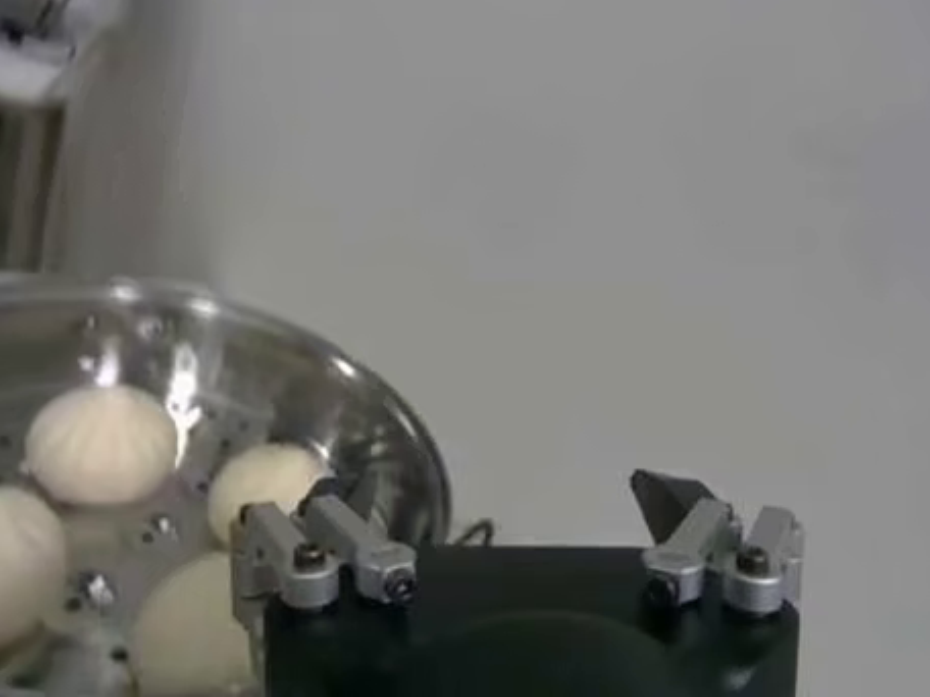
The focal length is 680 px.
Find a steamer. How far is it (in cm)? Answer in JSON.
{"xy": [366, 437], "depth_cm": 40.6}
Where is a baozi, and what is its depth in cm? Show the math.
Location: (102, 443)
Edge pixels: (100, 388), (100, 506)
Span in pixels = 506 - 388 = 118 px
Actual span ≈ 6.3 cm
Distance from the camera = focal length × actual span / span in pixels = 680 × 6.3 / 118 = 36.3 cm
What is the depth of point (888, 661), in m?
0.390
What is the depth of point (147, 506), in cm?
36.2
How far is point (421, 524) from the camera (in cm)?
34.8
